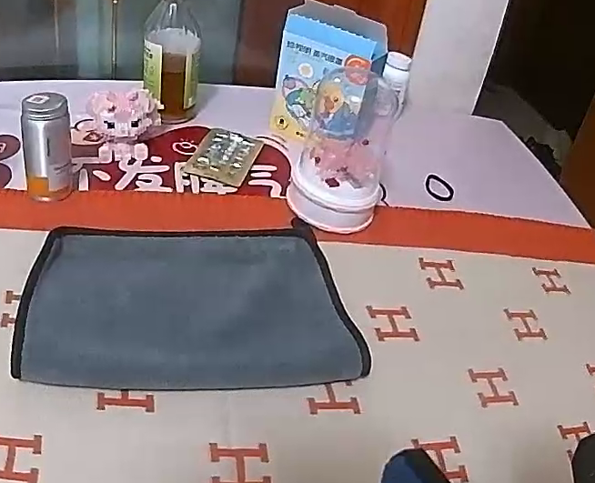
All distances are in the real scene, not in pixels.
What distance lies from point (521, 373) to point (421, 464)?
0.488 metres

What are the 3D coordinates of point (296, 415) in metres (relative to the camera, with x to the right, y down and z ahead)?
(0.002, 0.140, 0.442)

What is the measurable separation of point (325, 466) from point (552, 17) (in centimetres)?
315.2

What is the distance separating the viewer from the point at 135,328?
17.72 inches

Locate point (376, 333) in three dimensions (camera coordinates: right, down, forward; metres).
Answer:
(0.077, 0.086, 0.532)

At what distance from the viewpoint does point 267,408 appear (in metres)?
0.441

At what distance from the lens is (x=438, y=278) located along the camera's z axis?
2.012ft

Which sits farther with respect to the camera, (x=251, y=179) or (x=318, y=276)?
(x=251, y=179)

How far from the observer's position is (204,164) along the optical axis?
0.672 m

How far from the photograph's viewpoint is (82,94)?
2.515 feet

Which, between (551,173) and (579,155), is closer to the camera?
(579,155)

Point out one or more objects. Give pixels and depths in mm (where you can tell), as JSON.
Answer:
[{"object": "glass dome toy", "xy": [341, 170]}, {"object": "bottle", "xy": [171, 52], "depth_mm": 669}, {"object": "silver can", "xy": [45, 145], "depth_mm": 528}, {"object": "blue box", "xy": [327, 62]}]

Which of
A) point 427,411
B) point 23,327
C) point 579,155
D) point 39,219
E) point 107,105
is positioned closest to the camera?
point 23,327

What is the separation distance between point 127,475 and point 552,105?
10.454ft

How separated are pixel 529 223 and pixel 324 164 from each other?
0.343 m

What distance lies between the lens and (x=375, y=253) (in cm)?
61.8

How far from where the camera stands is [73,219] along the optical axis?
1.822 feet

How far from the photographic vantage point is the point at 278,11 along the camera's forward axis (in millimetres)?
862
